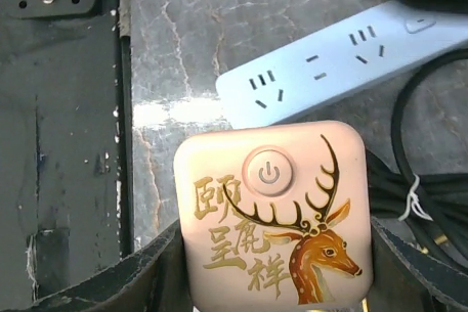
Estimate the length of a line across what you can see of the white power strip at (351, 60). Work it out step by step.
True size ≈ 4.6 cm
Edge pixels: (336, 23), (363, 87)
Size in pixels = √((363 - 336)² + (87 - 23)²) = 69 px
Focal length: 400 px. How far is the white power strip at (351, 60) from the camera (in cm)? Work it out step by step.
Distance from the camera = focal length · true size / size in pixels = 400 · 4.6 / 69 = 26.7 cm
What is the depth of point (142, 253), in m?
0.107
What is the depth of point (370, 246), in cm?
12.3
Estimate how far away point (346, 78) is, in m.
0.255
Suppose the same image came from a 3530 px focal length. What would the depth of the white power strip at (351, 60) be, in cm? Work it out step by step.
Distance from the camera = focal length · true size / size in pixels = 3530 · 4.6 / 69 = 235.3 cm
